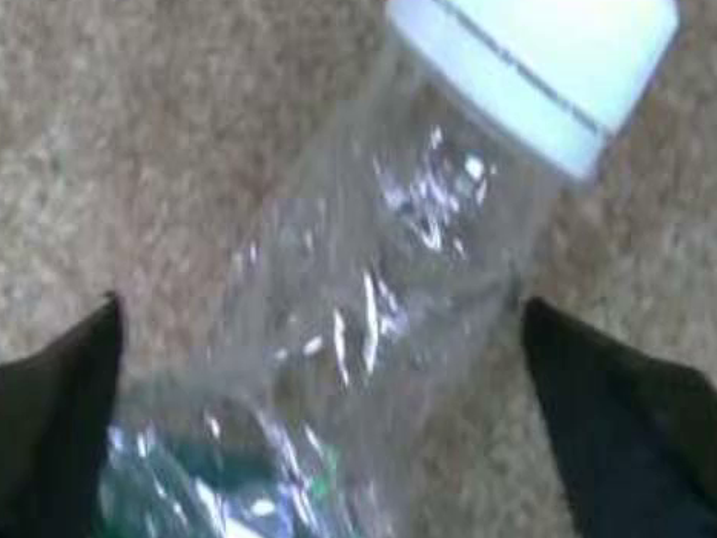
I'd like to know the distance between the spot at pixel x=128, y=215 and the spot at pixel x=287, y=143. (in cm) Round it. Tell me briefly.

Straight line: 4 centimetres.

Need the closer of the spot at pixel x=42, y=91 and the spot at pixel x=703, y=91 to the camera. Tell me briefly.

The spot at pixel x=703, y=91, by the look of it.

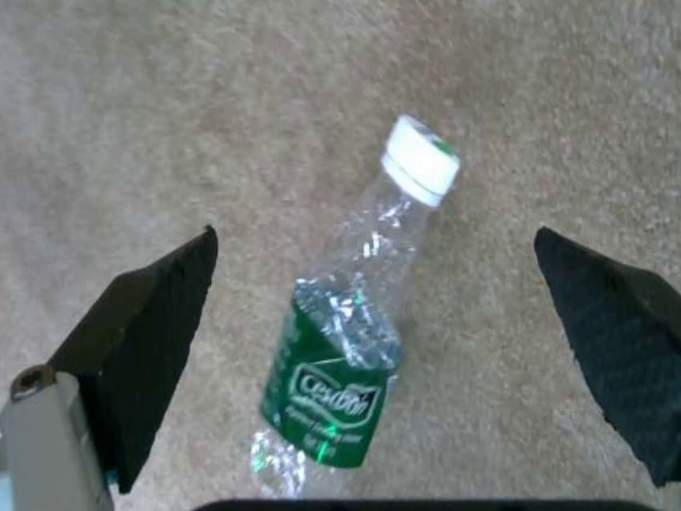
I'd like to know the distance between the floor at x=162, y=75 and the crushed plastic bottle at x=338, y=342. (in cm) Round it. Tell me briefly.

Straight line: 19 centimetres.

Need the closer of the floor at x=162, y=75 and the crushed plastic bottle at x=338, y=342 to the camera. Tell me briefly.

The crushed plastic bottle, by the look of it.

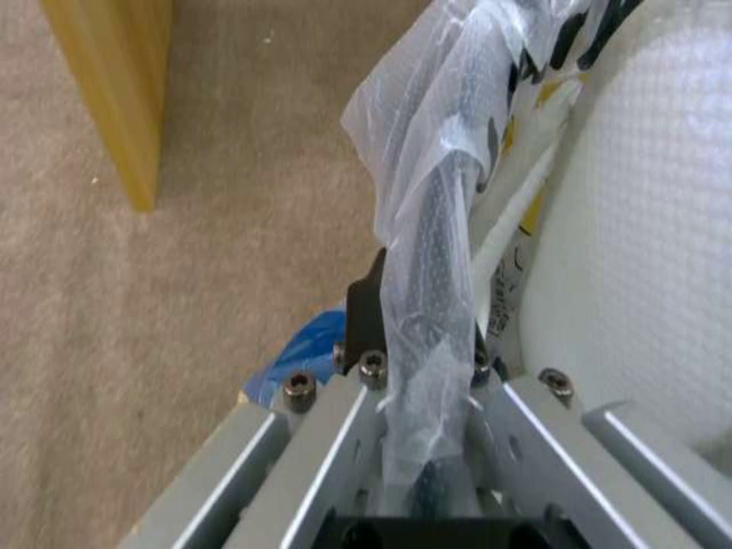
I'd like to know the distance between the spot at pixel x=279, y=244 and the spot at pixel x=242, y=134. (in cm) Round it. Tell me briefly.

Straight line: 17 centimetres.

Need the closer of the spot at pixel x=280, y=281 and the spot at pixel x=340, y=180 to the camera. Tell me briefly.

The spot at pixel x=280, y=281, by the look of it.

